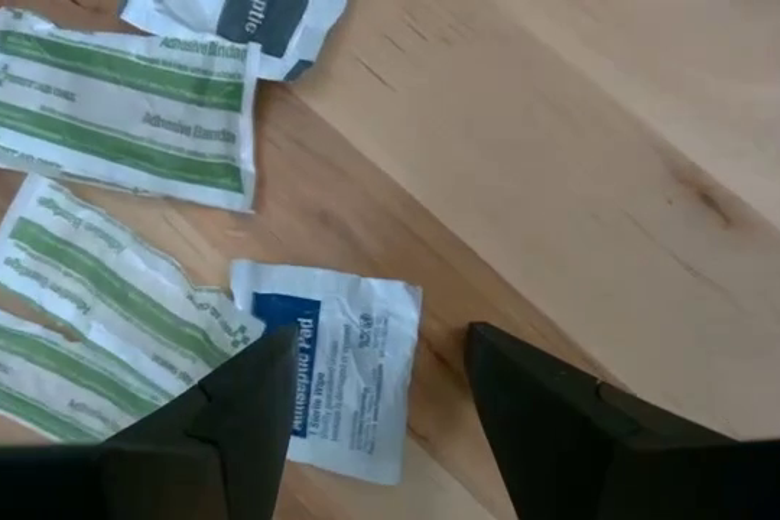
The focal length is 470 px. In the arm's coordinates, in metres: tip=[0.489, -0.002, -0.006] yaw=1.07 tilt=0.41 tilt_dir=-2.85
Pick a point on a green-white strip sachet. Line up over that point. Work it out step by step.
Green-white strip sachet: at (123, 106)
Where the gripper would land: (393, 335)
Gap right in the image ≈ -0.071 m
Gap up in the image ≈ 0.056 m
Image right, in the arm's axes = (cos(yaw), sin(yaw)) = (cos(1.07), sin(1.07)) = (0.480, 0.877)
Image up, in the arm's axes = (-sin(yaw), cos(yaw)) = (-0.877, 0.480)
Move = gap right * image right + gap up * image up = -0.071 * (0.480, 0.877) + 0.056 * (-0.877, 0.480) = (-0.083, -0.035) m
New position = tip + move = (0.489, -0.002) + (-0.083, -0.035) = (0.406, -0.037) m
Distance to move = sqrt((-0.083)^2 + (-0.035)^2) = 0.090 m
Already lined up (within 0.02 m)? 0.090 >= 0.02, so no
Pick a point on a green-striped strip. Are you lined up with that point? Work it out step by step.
Green-striped strip: at (207, 93)
Where the gripper would land: (393, 335)
Gap right in the image ≈ -0.046 m
Gap up in the image ≈ 0.058 m
Image right, in the arm's axes = (cos(yaw), sin(yaw)) = (cos(1.07), sin(1.07)) = (0.480, 0.877)
Image up, in the arm's axes = (-sin(yaw), cos(yaw)) = (-0.877, 0.480)
Move = gap right * image right + gap up * image up = -0.046 * (0.480, 0.877) + 0.058 * (-0.877, 0.480) = (-0.073, -0.013) m
New position = tip + move = (0.489, -0.002) + (-0.073, -0.013) = (0.416, -0.015) m
Distance to move = sqrt((-0.073)^2 + (-0.013)^2) = 0.074 m
Lined up (within 0.02 m)? 0.074 >= 0.02, so no
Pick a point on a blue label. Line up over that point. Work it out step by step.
Blue label: at (280, 309)
Where the gripper would land: (393, 335)
Gap right in the image ≈ -0.029 m
Gap up in the image ≈ 0.005 m
Image right, in the arm's axes = (cos(yaw), sin(yaw)) = (cos(1.07), sin(1.07)) = (0.480, 0.877)
Image up, in the arm's axes = (-sin(yaw), cos(yaw)) = (-0.877, 0.480)
Move = gap right * image right + gap up * image up = -0.029 * (0.480, 0.877) + 0.005 * (-0.877, 0.480) = (-0.018, -0.023) m
New position = tip + move = (0.489, -0.002) + (-0.018, -0.023) = (0.471, -0.025) m
Distance to move = sqrt((-0.018)^2 + (-0.023)^2) = 0.029 m
Already lined up (within 0.02 m)? 0.029 >= 0.02, so no
